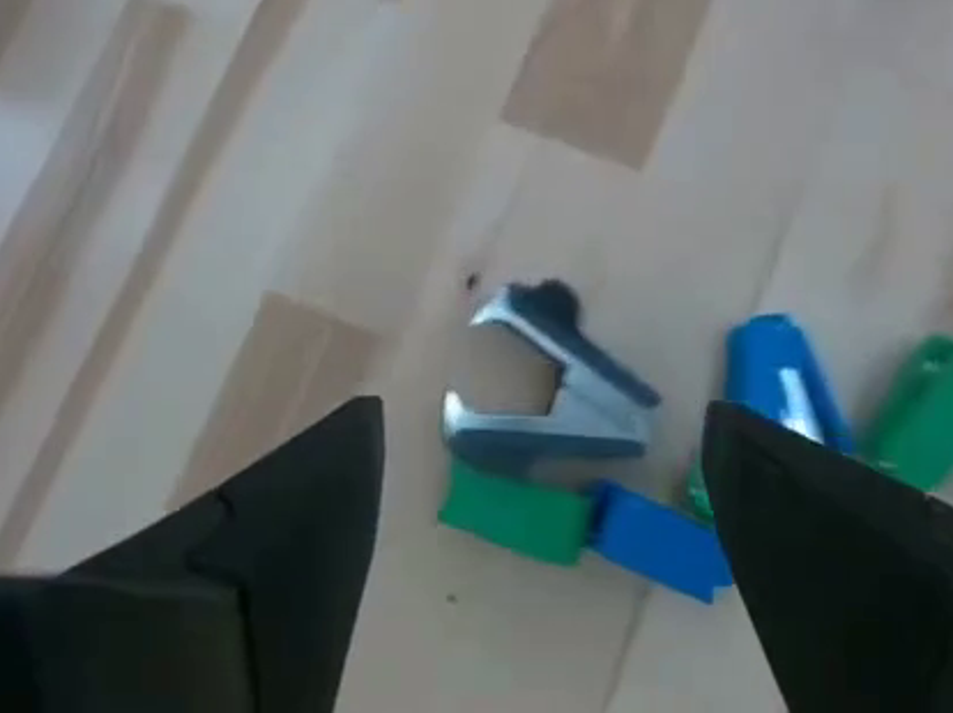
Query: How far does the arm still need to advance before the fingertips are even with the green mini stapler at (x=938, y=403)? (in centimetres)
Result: 6.5 cm or so.
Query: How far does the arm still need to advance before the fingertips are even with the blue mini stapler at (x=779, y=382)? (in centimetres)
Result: 7.6 cm or so.
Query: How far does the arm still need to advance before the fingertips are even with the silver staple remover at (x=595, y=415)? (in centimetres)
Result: 7.7 cm or so.
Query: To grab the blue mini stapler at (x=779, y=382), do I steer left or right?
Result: Right, I think.
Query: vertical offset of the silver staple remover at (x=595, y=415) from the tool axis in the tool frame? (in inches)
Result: It's 1.6 in down.
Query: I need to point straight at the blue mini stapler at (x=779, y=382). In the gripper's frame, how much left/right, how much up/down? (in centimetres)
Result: The sideways and vertical offset from the gripper's axis to the blue mini stapler at (x=779, y=382) is 6.6 cm to the right and 3.1 cm down.
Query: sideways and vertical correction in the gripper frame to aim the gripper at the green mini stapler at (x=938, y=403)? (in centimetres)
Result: Move 10.1 cm to the right and 3.1 cm down.
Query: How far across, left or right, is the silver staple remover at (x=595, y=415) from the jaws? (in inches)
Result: Looks like 0.8 in to the right.
